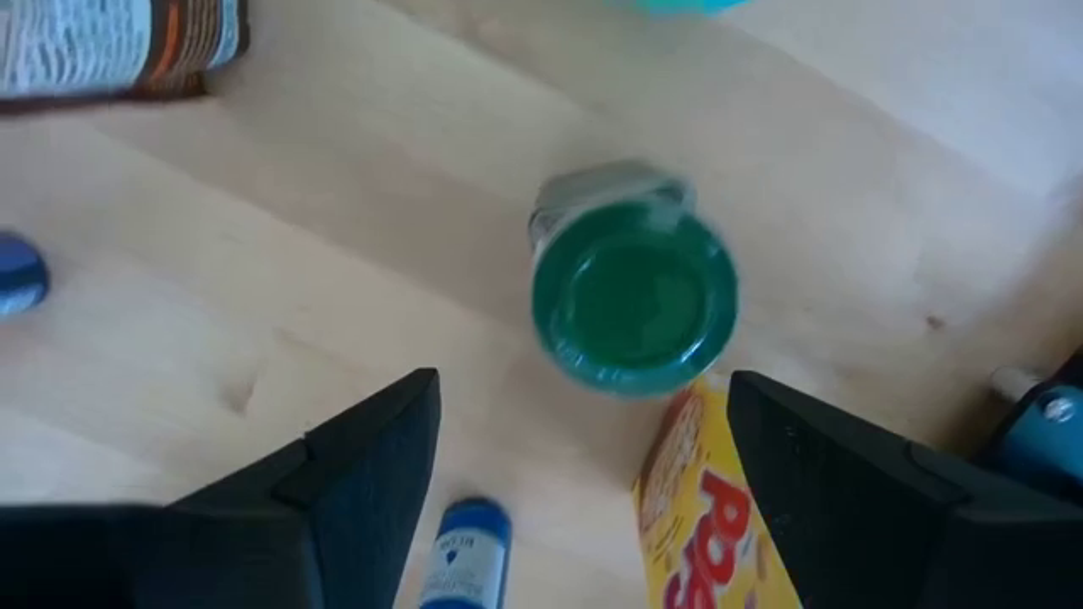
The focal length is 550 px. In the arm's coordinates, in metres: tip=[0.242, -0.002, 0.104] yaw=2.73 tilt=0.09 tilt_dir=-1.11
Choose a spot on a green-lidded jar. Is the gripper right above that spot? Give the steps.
Green-lidded jar: pixel (633, 305)
Going straight down, the gripper lands at: (590, 371)
Gap right in the image ≈ 0.009 m
Gap up in the image ≈ 0.015 m
Image right, in the arm's axes = (cos(yaw), sin(yaw)) = (cos(2.73), sin(2.73)) = (-0.916, 0.400)
Image up, in the arm's axes = (-sin(yaw), cos(yaw)) = (-0.400, -0.916)
Move = gap right * image right + gap up * image up = 0.009 * (-0.916, 0.400) + 0.015 * (-0.400, -0.916) = (-0.014, -0.010) m
Goal = tip + move = (0.242, -0.002) + (-0.014, -0.010) = (0.228, -0.012) m
Distance to move = sqrt((-0.014)^2 + (-0.010)^2) = 0.017 m
Lined up (within 0.02 m)? 0.017 < 0.02, so yes
